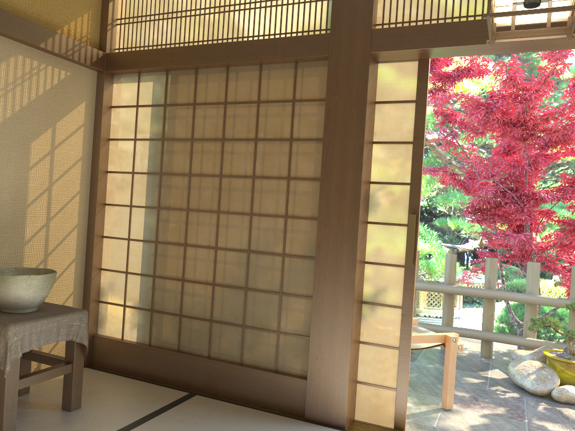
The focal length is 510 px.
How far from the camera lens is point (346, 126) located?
302cm

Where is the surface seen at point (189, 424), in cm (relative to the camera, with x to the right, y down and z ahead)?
(-56, 120, 290)

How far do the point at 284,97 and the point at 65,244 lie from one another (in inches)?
74.9

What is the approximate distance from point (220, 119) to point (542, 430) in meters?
3.05

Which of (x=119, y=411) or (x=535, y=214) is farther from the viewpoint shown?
(x=535, y=214)

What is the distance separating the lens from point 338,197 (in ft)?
9.95

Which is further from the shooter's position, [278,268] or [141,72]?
[141,72]

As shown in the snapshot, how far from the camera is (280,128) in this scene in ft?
10.8

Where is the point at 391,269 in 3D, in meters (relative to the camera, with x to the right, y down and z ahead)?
(0.64, 0.33, 3.10)

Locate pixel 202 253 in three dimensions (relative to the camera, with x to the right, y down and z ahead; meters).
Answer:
(-0.59, 0.26, 3.53)

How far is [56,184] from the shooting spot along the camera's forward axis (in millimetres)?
3554

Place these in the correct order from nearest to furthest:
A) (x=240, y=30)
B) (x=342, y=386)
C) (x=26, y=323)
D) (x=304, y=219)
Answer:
(x=26, y=323) < (x=342, y=386) < (x=304, y=219) < (x=240, y=30)

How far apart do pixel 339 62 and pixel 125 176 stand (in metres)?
1.83

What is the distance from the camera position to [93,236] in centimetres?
381

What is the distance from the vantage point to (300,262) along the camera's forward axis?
3227mm

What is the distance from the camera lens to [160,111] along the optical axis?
3702mm

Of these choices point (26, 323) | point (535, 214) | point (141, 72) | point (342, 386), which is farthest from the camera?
point (535, 214)

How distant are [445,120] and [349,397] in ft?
13.9

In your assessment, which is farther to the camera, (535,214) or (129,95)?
(535,214)

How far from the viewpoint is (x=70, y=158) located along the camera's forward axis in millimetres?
3654

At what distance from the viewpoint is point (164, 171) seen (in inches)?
145

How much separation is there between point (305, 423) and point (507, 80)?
3.57 meters

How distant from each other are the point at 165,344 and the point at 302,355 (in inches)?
41.9
